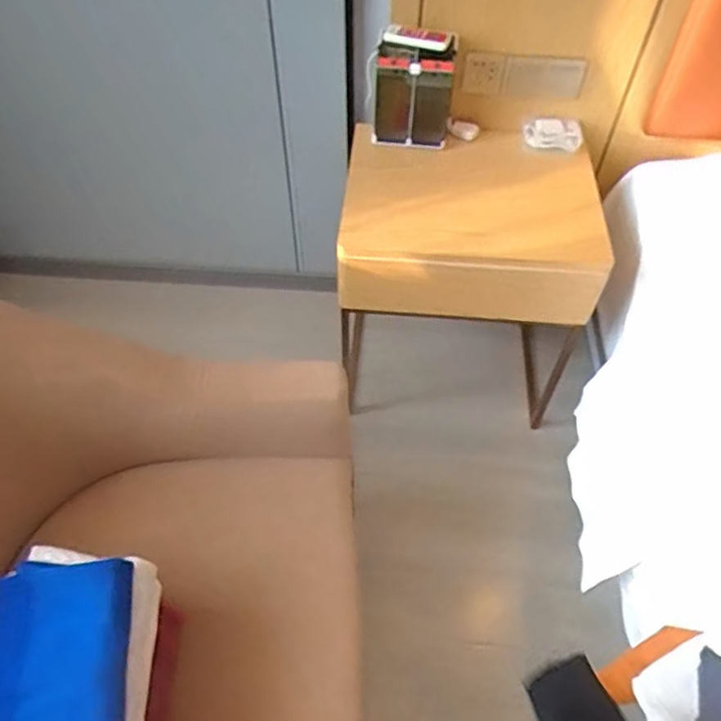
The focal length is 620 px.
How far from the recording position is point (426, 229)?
1.238 metres

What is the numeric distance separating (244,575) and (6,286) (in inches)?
55.42

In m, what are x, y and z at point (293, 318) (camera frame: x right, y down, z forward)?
(-0.197, -0.125, 1.824)

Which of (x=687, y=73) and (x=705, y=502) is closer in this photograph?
(x=705, y=502)

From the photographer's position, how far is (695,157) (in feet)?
4.523

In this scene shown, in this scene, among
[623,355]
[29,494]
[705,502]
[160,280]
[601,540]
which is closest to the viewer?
[29,494]

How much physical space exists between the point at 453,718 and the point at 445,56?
1.359 m

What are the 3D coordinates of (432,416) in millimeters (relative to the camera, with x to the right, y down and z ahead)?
(206, 161, 1777)

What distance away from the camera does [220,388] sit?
1061mm

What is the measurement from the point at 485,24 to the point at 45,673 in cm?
135.7

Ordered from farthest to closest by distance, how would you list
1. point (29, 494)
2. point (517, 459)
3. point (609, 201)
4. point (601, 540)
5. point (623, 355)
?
1. point (517, 459)
2. point (609, 201)
3. point (623, 355)
4. point (601, 540)
5. point (29, 494)

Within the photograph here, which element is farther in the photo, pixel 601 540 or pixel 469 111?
pixel 469 111

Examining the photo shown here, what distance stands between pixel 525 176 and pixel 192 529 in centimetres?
97.8

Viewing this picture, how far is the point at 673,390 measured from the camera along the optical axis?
121.0cm

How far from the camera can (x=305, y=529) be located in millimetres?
1023

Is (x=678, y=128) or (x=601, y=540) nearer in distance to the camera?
(x=601, y=540)

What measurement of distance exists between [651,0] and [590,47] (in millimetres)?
132

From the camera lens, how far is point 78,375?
978mm

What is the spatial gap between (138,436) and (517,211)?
2.788 ft

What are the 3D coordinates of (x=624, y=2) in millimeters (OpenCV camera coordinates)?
(518, -702, 1210)

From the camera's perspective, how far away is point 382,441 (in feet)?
5.640

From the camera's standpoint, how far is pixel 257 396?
3.447 ft

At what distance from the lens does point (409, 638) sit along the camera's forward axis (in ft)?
4.446
